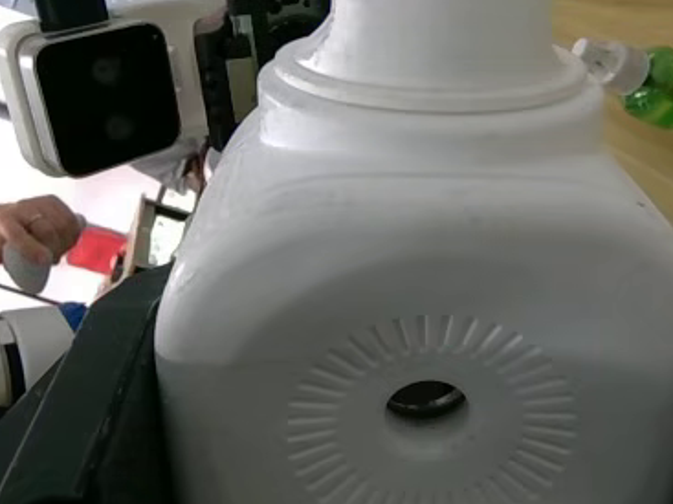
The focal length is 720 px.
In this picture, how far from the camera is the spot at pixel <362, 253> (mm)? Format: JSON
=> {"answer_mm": 65}
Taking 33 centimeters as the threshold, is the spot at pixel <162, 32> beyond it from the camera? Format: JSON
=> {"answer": false}
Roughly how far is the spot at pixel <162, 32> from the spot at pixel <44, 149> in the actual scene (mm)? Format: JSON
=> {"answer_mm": 49}
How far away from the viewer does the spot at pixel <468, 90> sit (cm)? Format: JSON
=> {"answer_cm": 6.7}
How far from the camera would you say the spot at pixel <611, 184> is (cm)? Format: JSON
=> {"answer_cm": 6.8}
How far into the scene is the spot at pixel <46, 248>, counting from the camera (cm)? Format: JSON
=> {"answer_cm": 86.7}
